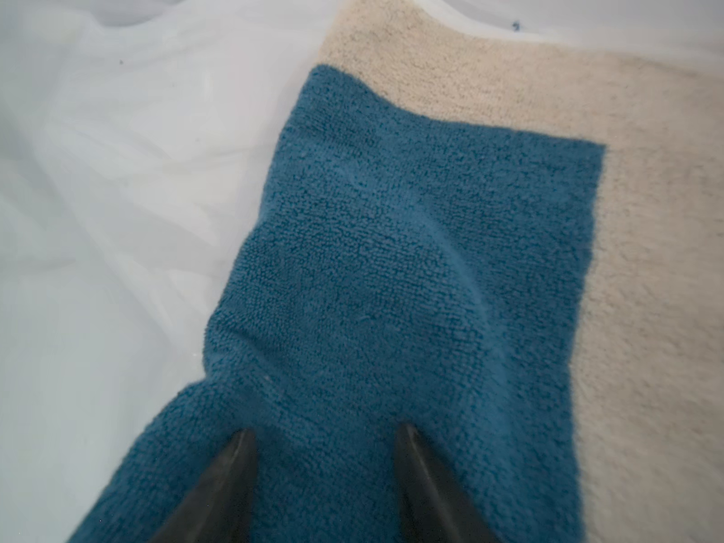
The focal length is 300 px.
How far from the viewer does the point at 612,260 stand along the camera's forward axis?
0.382 ft

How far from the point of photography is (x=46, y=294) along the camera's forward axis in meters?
0.148

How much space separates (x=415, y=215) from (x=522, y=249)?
0.040 metres

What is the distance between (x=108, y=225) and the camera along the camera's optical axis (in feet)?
0.527

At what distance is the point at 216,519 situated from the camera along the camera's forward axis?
0.061 metres

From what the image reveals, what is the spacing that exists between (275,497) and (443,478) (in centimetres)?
4.7

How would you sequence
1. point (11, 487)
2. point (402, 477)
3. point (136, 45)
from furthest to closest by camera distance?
point (136, 45) → point (11, 487) → point (402, 477)

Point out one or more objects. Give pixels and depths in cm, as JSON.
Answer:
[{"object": "cream towel", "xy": [654, 235], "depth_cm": 11.8}, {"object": "folded blue towel", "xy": [396, 281], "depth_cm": 11.3}]

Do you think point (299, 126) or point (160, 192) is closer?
point (299, 126)

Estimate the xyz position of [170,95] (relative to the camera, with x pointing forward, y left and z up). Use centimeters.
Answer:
(19.6, 13.3, 11.3)

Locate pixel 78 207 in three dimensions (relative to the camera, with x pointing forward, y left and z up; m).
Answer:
(0.168, 0.176, 0.037)

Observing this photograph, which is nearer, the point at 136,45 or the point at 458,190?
the point at 458,190

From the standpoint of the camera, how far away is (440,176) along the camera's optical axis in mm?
131

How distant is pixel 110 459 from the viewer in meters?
0.116

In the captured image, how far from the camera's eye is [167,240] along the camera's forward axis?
0.501ft

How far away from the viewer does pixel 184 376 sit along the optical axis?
0.126m

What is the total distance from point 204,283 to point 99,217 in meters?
0.089

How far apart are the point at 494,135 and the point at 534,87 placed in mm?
33
